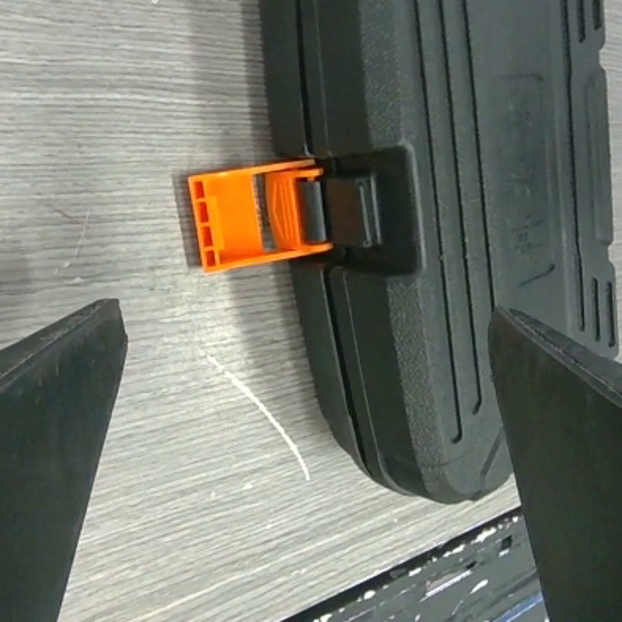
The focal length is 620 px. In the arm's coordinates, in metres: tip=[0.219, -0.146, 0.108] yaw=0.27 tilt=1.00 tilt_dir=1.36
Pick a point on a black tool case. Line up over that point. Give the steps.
Black tool case: at (434, 18)
Going straight down, the gripper lands at: (155, 281)
Gap right in the picture ≈ 0.071 m
Gap up in the picture ≈ 0.091 m
Picture right, in the arm's axes = (cos(yaw), sin(yaw)) = (cos(0.27), sin(0.27)) = (0.964, 0.267)
Picture up, in the arm's axes = (-sin(yaw), cos(yaw)) = (-0.267, 0.964)
Move = gap right * picture right + gap up * picture up = 0.071 * (0.964, 0.267) + 0.091 * (-0.267, 0.964) = (0.044, 0.107) m
New position = tip + move = (0.219, -0.146) + (0.044, 0.107) = (0.263, -0.039) m
Length of the move = sqrt(0.044^2 + 0.107^2) = 0.116 m
Lined up before moving (within 0.02 m)? 0.116 >= 0.02, so no
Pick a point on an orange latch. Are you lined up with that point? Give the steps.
Orange latch: at (228, 196)
Going straight down, the gripper lands at: (155, 281)
Gap right in the picture ≈ 0.025 m
Gap up in the picture ≈ 0.031 m
Picture right, in the arm's axes = (cos(yaw), sin(yaw)) = (cos(0.27), sin(0.27)) = (0.964, 0.267)
Picture up, in the arm's axes = (-sin(yaw), cos(yaw)) = (-0.267, 0.964)
Move = gap right * picture right + gap up * picture up = 0.025 * (0.964, 0.267) + 0.031 * (-0.267, 0.964) = (0.016, 0.037) m
New position = tip + move = (0.219, -0.146) + (0.016, 0.037) = (0.235, -0.109) m
Length of the move = sqrt(0.016^2 + 0.037^2) = 0.040 m
Lined up (within 0.02 m)? 0.040 >= 0.02, so no
